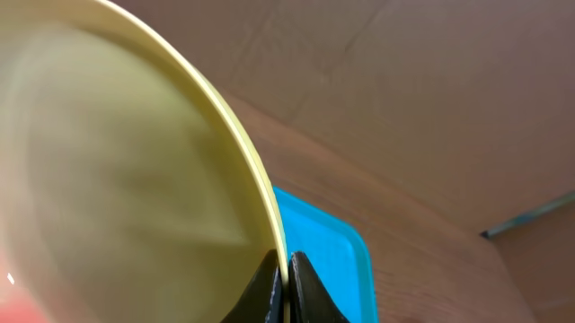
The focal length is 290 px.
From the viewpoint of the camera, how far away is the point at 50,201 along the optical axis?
126mm

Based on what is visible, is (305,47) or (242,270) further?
(305,47)

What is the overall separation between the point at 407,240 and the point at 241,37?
0.507 m

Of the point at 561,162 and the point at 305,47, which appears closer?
the point at 305,47

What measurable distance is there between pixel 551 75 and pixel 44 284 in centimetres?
74.3

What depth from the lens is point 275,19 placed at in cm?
48.0

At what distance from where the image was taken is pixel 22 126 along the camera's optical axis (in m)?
0.123

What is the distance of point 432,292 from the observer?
1.734 feet

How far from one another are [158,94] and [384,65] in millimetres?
502

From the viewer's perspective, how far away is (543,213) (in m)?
0.766

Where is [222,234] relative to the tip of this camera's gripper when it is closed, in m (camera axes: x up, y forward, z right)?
(0.009, 0.007, -0.022)

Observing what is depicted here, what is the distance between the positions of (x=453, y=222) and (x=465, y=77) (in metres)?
0.428

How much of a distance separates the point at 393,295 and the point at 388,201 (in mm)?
234

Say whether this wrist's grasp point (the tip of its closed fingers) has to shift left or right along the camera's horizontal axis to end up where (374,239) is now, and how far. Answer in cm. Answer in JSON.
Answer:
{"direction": "right", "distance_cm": 16.3}

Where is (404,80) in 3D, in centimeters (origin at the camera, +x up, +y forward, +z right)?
(15.0, 54.1, 22.3)

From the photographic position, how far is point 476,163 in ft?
2.175

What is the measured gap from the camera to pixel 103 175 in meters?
0.115

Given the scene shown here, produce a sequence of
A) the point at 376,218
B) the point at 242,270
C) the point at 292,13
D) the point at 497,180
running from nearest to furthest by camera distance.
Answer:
the point at 242,270
the point at 292,13
the point at 376,218
the point at 497,180

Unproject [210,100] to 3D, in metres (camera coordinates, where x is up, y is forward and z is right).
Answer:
(0.018, 0.088, -0.022)

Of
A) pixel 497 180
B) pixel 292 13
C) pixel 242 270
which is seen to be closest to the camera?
pixel 242 270

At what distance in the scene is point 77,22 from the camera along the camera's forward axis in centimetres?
10.0

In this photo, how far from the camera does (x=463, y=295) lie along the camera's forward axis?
580mm

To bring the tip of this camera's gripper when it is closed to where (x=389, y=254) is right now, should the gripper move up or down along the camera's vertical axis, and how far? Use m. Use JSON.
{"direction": "down", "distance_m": 0.136}

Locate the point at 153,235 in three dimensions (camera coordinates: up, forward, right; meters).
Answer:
(-0.029, 0.112, -0.051)

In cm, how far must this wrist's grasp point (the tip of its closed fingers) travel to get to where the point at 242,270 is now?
1.7

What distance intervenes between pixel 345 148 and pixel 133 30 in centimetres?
58.3

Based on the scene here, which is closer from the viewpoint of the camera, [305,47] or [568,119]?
[305,47]
